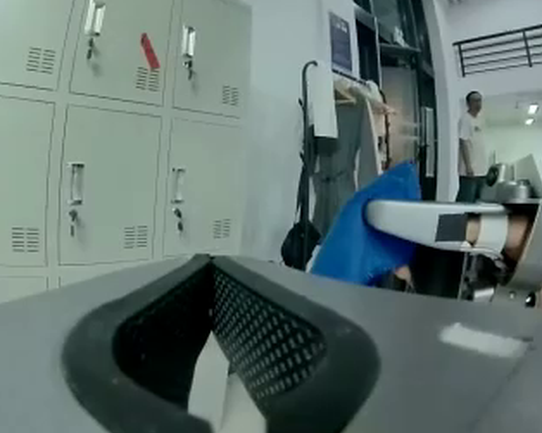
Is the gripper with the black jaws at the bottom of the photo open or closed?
It looks closed, as the tips of its black jaws meet.
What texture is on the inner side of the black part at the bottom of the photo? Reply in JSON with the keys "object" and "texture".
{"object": "black part", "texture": "grid-like"}
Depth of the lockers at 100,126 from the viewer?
52.5cm
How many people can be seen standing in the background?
One person
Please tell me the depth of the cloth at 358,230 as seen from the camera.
22.5cm
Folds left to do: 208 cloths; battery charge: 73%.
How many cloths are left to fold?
There are 208 cloths left to fold.
